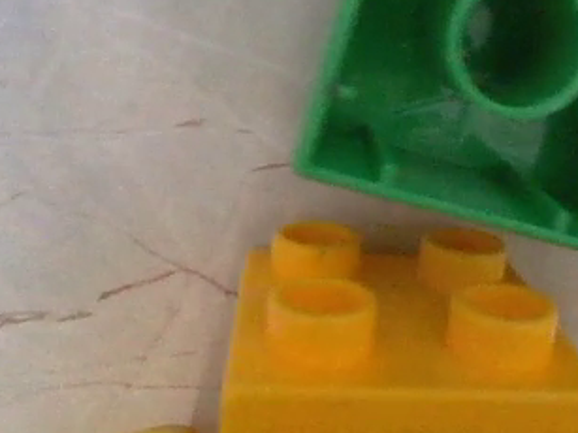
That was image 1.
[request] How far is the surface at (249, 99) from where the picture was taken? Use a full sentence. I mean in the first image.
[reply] The surface at (249, 99) is at a depth of 8.2 cm.
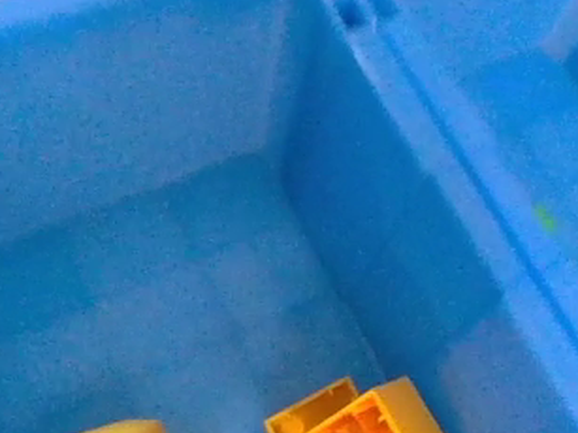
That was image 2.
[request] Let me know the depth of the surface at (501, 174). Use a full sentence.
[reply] Measured from the camera, the surface at (501, 174) is 18.8 cm away.
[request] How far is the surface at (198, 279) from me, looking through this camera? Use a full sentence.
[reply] The distance between the lens and the surface at (198, 279) is 28.2 cm.
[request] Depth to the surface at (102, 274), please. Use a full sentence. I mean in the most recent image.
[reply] From the lens, the surface at (102, 274) is about 27.9 cm away.
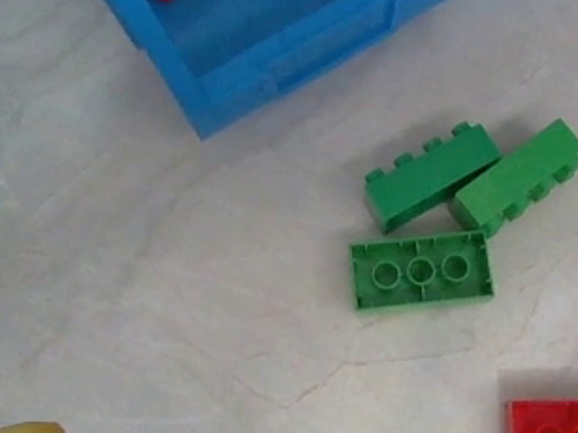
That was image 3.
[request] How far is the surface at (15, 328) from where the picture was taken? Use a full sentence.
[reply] The surface at (15, 328) appears at a camera distance of 37.4 cm.
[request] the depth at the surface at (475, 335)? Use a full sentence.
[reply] The distance between the lens and the surface at (475, 335) is 34.8 cm.
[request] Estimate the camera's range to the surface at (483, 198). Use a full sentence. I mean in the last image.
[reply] The surface at (483, 198) appears at a camera distance of 33.1 cm.
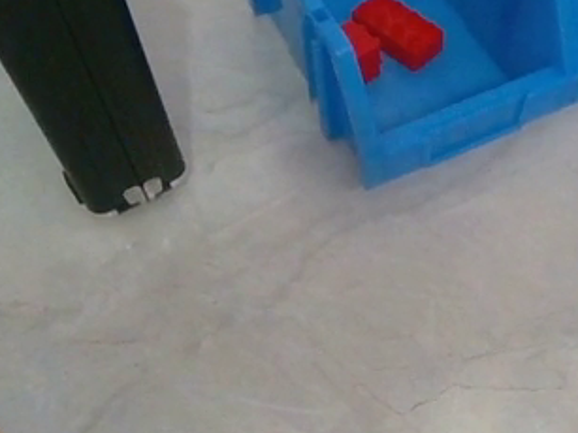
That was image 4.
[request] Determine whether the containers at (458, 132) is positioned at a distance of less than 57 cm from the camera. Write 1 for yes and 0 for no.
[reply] 1
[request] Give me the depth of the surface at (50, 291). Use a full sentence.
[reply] The distance between the lens and the surface at (50, 291) is 46.6 cm.
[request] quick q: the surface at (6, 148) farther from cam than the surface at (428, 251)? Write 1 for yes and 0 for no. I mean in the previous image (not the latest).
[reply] 1
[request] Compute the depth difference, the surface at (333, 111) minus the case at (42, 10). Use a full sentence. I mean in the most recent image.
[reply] The depth gap between the case at (42, 10) and the farther surface at (333, 111) is 13.5 cm.
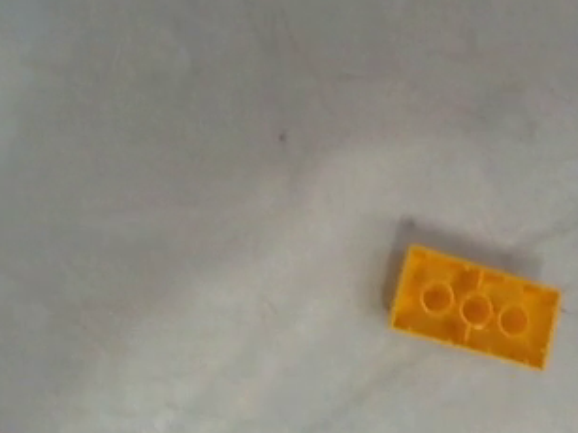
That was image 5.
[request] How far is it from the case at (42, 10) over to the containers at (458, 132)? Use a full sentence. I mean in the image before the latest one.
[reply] The direct distance between the case at (42, 10) and the containers at (458, 132) works out to 24.2 cm.
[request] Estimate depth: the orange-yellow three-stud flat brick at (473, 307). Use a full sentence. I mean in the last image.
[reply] Seen from the camera, the orange-yellow three-stud flat brick at (473, 307) lies at a depth of 27.4 cm.
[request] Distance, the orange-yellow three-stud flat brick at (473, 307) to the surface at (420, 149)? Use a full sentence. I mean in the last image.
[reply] The distance of the orange-yellow three-stud flat brick at (473, 307) from the surface at (420, 149) is about 6.7 cm.
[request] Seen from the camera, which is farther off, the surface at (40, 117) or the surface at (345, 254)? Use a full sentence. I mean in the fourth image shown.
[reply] From the camera's viewpoint, the farther of the surface at (40, 117) and the surface at (345, 254) is the surface at (345, 254).
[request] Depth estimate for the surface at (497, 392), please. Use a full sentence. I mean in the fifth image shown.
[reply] From the look of it, the surface at (497, 392) is 29.3 cm from the camera.
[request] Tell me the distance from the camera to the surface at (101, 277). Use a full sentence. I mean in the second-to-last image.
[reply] The surface at (101, 277) lies at roughly 46.7 cm from the camera.
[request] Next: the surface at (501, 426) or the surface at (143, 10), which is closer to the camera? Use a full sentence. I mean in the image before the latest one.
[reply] Of the surface at (501, 426) and the surface at (143, 10), the shallower in depth is the surface at (501, 426).
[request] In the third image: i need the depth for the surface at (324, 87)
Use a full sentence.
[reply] Measured from the camera, the surface at (324, 87) is 38.7 cm away.
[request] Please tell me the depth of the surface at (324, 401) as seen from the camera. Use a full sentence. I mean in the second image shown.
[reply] The range from the camera to the surface at (324, 401) is 24.3 cm.
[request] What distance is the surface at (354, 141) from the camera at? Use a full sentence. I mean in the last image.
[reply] In camera coordinates, the surface at (354, 141) has a depth of 29.0 cm.
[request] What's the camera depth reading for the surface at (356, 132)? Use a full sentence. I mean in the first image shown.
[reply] The camera's distance to the surface at (356, 132) comes out to 7.5 cm.
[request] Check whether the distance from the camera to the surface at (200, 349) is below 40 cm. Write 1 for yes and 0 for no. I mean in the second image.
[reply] 1
